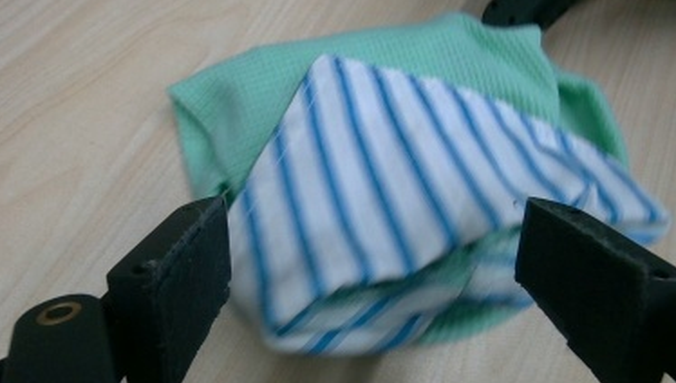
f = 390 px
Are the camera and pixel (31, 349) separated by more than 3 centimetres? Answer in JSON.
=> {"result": true}
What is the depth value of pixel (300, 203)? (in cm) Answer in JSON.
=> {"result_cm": 11.8}
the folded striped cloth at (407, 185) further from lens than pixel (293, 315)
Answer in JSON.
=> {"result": true}
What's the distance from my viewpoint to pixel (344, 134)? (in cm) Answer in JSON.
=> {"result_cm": 13.5}
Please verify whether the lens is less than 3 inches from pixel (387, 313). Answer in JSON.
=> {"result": false}
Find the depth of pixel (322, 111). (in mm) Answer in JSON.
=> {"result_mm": 141}
